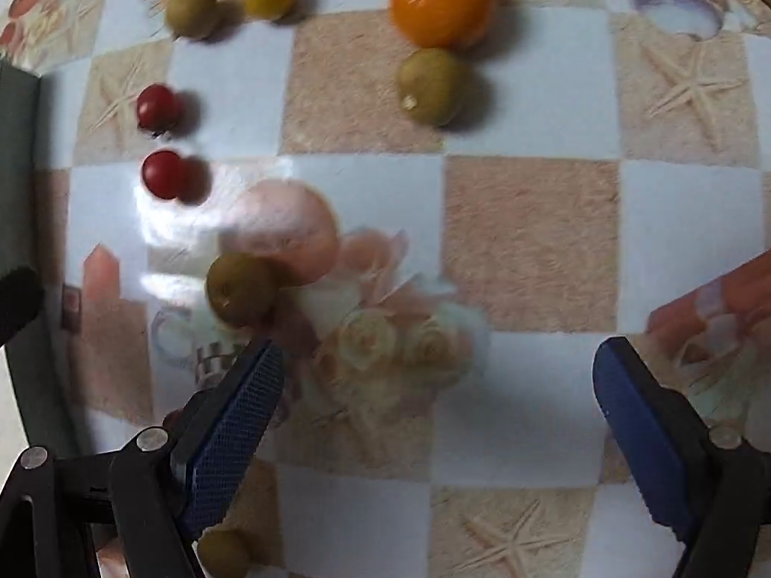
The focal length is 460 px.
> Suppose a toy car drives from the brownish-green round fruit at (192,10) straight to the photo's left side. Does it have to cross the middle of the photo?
no
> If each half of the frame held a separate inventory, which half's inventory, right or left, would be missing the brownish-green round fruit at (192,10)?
right
